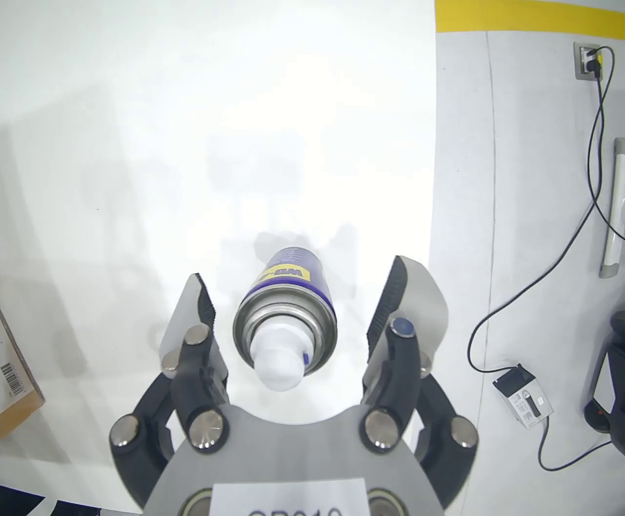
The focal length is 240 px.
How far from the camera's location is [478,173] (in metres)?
0.678

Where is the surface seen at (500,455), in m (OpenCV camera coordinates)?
(0.877, 0.889, 0.963)

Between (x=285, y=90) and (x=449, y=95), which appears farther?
(x=449, y=95)

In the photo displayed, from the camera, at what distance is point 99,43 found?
0.143 metres

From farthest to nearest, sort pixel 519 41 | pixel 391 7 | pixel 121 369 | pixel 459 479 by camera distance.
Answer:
pixel 519 41, pixel 121 369, pixel 391 7, pixel 459 479

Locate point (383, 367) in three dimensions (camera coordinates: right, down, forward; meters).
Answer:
(0.026, 0.037, 0.077)

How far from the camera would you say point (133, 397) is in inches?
8.65

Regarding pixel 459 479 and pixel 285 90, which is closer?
pixel 459 479

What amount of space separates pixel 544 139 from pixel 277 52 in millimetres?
926

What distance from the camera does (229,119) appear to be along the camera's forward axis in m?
0.156

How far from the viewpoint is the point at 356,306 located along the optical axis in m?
0.191

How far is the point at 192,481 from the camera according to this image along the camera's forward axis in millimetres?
50

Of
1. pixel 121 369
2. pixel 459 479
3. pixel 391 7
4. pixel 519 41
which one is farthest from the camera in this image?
pixel 519 41

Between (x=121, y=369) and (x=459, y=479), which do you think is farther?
(x=121, y=369)

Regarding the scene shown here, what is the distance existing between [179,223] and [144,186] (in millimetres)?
35

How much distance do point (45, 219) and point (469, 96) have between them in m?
0.922

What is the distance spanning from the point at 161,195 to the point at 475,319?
96.4cm

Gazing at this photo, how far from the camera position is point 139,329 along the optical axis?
0.200 m

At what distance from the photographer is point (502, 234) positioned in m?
0.716

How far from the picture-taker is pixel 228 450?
0.056m

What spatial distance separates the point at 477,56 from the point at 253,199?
86.3 centimetres

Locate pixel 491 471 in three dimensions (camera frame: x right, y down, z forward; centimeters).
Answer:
(86.3, 99.1, 98.6)

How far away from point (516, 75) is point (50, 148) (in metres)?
1.024
